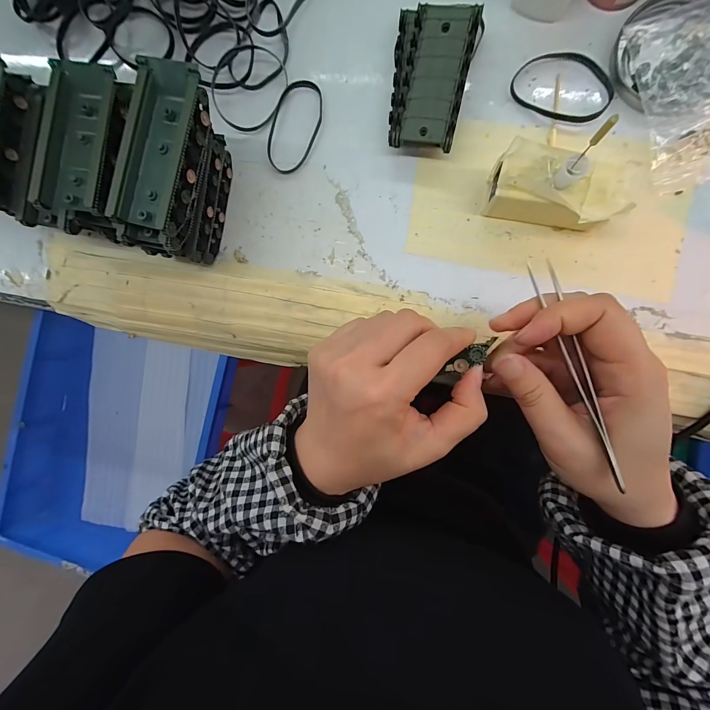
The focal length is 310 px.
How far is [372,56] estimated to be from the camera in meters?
0.250

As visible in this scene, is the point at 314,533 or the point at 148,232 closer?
the point at 314,533

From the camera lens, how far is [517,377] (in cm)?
16.7

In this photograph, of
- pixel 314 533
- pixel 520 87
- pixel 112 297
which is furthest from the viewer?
pixel 112 297

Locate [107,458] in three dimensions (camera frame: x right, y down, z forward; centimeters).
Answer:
(-48.0, 20.0, 60.5)

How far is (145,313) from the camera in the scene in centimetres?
27.0

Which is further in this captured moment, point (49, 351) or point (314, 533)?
point (49, 351)

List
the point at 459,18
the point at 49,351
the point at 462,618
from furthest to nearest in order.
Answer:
the point at 49,351
the point at 462,618
the point at 459,18

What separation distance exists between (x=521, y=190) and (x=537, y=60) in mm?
120

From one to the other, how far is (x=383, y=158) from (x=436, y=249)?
8.5 centimetres

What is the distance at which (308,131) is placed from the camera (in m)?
0.252

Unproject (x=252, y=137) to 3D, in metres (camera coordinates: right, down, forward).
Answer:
(-0.085, -0.180, 0.258)

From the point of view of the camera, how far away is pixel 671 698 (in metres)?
0.208

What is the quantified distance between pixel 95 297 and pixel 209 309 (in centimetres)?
11.2

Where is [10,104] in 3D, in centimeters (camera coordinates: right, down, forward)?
(-24.4, -17.7, 22.0)

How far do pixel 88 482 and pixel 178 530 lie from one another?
0.528 metres

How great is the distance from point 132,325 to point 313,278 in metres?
0.173

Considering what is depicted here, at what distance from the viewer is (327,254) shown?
0.836 ft

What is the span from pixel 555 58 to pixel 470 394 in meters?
0.266

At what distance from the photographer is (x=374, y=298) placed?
0.251 metres

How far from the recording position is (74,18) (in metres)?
0.274

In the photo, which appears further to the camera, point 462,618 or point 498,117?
point 462,618

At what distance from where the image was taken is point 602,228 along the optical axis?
0.745ft
